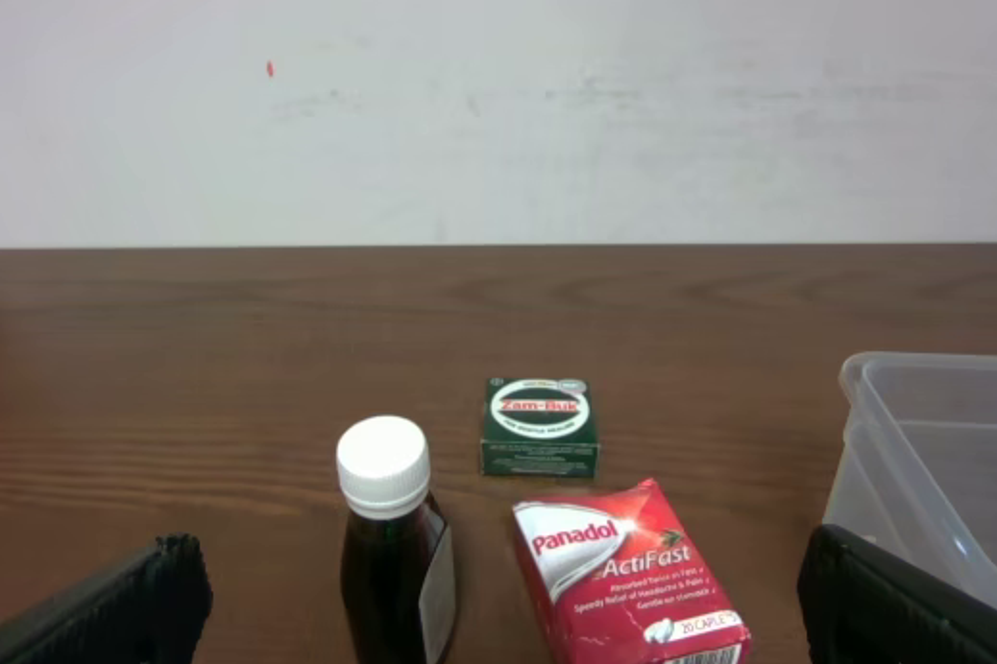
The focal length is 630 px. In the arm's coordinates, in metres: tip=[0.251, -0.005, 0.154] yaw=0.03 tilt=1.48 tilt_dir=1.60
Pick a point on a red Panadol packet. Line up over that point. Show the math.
Red Panadol packet: at (644, 626)
Spot straight below the gripper: below the picture
Gap right in the picture ≈ 0.058 m
Gap up in the picture ≈ 0.077 m
Picture right, in the arm's axes = (cos(yaw), sin(yaw)) = (cos(0.03), sin(0.03)) = (1.000, 0.030)
Picture up, in the arm's axes = (-sin(yaw), cos(yaw)) = (-0.030, 1.000)
Move = gap right × picture right + gap up × picture up = 0.058 × (1.000, 0.030) + 0.077 × (-0.030, 1.000) = (0.056, 0.079) m
New position = tip + move = (0.251, -0.005) + (0.056, 0.079) = (0.307, 0.074) m
Distance to move = √(0.056² + 0.079²) = 0.097 m
Lined up before the move (within 0.02 m)? 0.097 ≥ 0.02, so no
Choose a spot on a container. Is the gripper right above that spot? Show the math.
Container: at (965, 492)
Spot straight below the gripper: below the picture
Gap right in the picture ≈ 0.223 m
Gap up in the picture ≈ 0.146 m
Picture right, in the arm's axes = (cos(yaw), sin(yaw)) = (cos(0.03), sin(0.03)) = (1.000, 0.030)
Picture up, in the arm's axes = (-sin(yaw), cos(yaw)) = (-0.030, 1.000)
Move = gap right × picture right + gap up × picture up = 0.223 × (1.000, 0.030) + 0.146 × (-0.030, 1.000) = (0.219, 0.153) m
New position = tip + move = (0.251, -0.005) + (0.219, 0.153) = (0.470, 0.148) m
Distance to move = √(0.219² + 0.153²) = 0.267 m
Lined up (within 0.02 m)? 0.267 ≥ 0.02, so no
